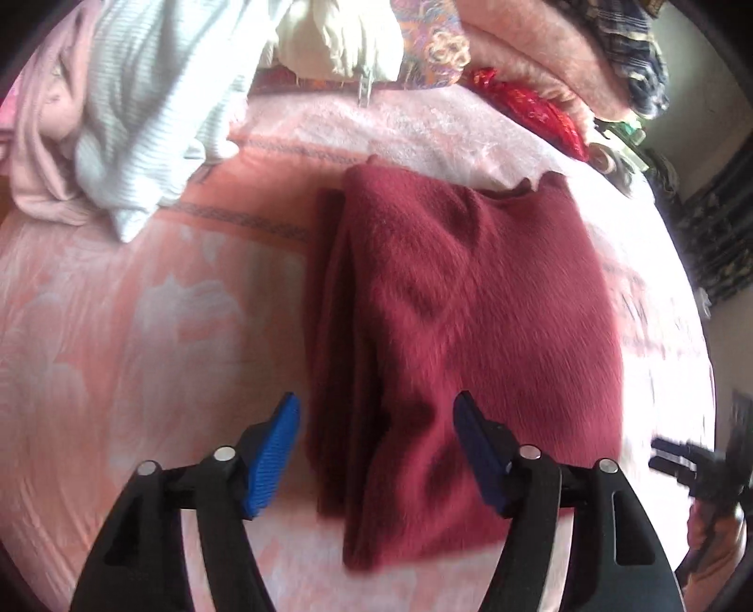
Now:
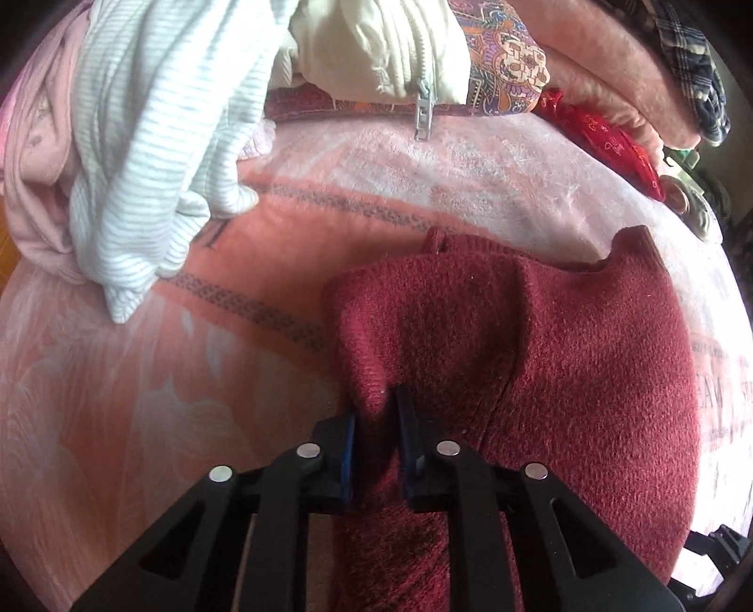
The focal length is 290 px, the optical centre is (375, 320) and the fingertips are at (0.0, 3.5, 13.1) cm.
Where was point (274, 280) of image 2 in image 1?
[254, 200]
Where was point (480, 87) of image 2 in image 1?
[411, 68]
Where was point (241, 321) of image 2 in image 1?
[231, 225]
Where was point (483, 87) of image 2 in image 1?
[414, 68]
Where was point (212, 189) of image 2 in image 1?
[209, 139]
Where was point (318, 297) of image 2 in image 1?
[287, 207]
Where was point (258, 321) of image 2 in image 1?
[244, 224]
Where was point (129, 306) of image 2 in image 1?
[137, 226]
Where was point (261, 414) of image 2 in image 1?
[249, 282]
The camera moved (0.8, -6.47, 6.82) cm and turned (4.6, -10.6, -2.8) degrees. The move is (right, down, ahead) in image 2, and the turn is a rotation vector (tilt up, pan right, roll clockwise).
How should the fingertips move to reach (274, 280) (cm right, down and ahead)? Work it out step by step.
Match in image 1: (254, 200)
Lens distortion: too large to triangulate
Depth by eye ≈ 17.7 cm
Right of the camera ≈ -6.5 cm
Down from the camera ≈ -2.6 cm
From the fingertips = (right, down, depth) - fingertips = (-6.5, -2.6, 17.7) - (0.0, 3.5, 13.1) = (-6.5, -6.1, 4.6) cm
Between the fingers? no
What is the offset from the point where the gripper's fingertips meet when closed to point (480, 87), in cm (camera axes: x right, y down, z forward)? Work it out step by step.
Match in image 1: (411, 68)
Lens distortion: too large to triangulate
Depth by eye ≈ 18.4 cm
Right of the camera ≈ 9.5 cm
Down from the camera ≈ -21.0 cm
From the fingertips = (right, down, depth) - fingertips = (9.5, -21.0, 18.4) - (0.0, 3.5, 13.1) = (9.5, -24.5, 5.3) cm
Between the fingers? no
